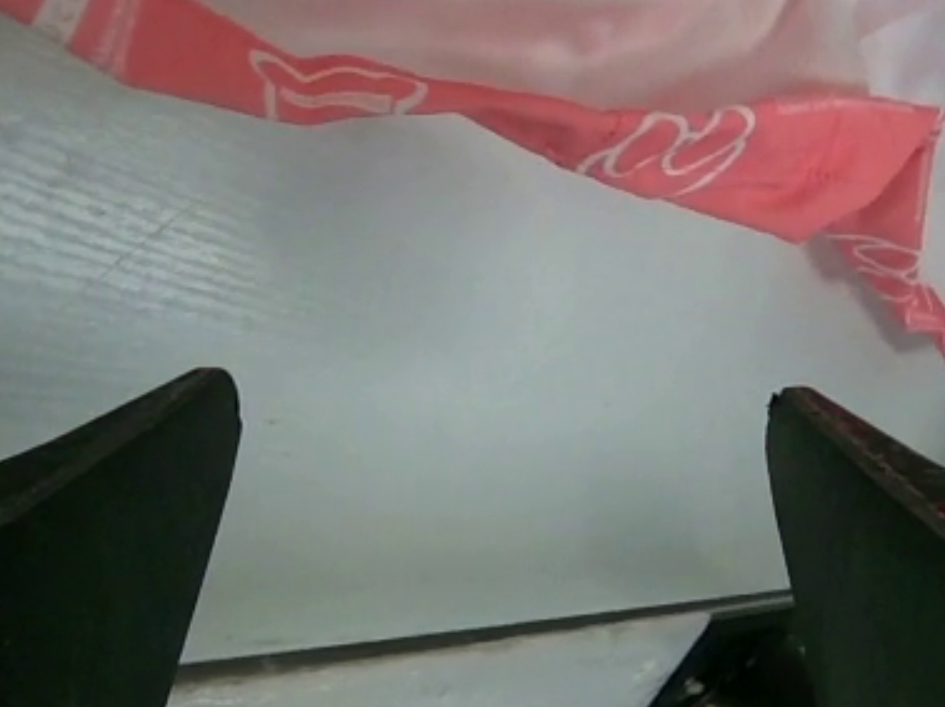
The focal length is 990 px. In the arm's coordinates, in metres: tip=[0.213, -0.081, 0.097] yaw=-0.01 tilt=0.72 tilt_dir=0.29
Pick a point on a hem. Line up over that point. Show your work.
Hem: at (661, 146)
Spot straight below the gripper: (233, 156)
Offset right in the image ≈ 0.074 m
Offset up in the image ≈ -0.002 m
Image right, in the arm's axes = (cos(yaw), sin(yaw)) = (cos(-0.01), sin(-0.01)) = (1.000, -0.010)
Image up, in the arm's axes = (-sin(yaw), cos(yaw)) = (0.010, 1.000)
Move = offset right × image right + offset up × image up = 0.074 × (1.000, -0.010) + (-0.002) × (0.010, 1.000) = (0.074, -0.003) m
Target = tip + move = (0.213, -0.081) + (0.074, -0.003) = (0.287, -0.084) m
Distance to move = √(0.074² + (-0.003)²) = 0.074 m
Lined up before moving (within 0.02 m)? 0.074 ≥ 0.02, so no
